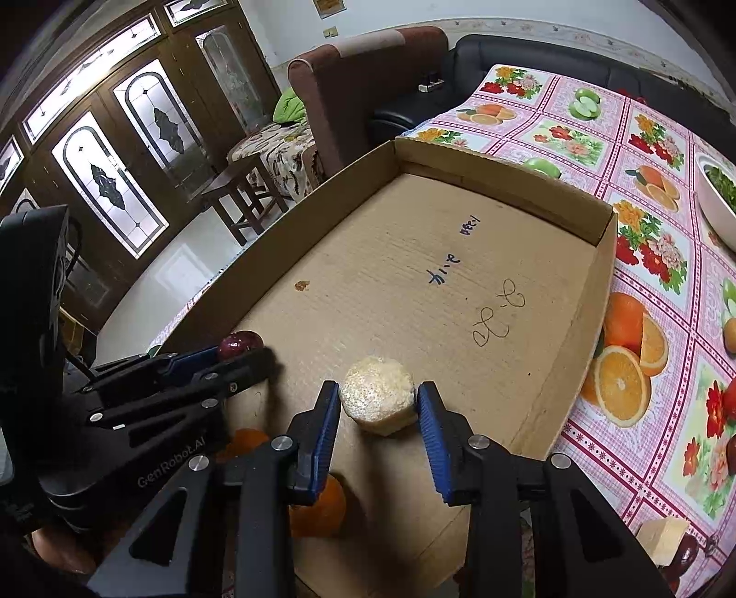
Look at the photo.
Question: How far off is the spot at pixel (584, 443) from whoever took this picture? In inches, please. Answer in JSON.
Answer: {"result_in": 4.2}

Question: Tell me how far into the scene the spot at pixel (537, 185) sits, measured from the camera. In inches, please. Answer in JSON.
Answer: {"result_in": 6.6}

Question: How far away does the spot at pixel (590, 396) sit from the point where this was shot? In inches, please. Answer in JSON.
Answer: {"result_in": 4.6}

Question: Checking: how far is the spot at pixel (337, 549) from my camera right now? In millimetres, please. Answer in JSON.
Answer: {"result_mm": 105}

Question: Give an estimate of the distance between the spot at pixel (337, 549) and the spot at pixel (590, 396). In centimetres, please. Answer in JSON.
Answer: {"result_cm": 15.5}

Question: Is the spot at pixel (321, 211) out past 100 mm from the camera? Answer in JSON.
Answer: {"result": true}

